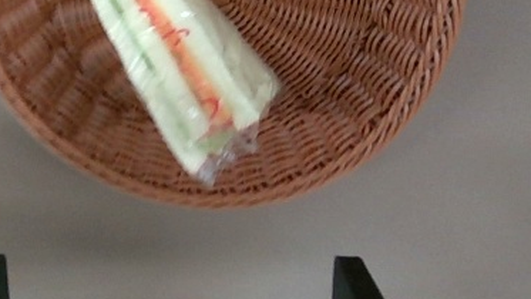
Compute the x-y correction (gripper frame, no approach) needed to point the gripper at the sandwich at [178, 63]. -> Shift 0.7 cm left and 4.3 cm up.
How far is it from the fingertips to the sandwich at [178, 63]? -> Around 14.2 cm, I'd say.
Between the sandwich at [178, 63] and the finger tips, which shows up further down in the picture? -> In the picture, the finger tips appear further down.
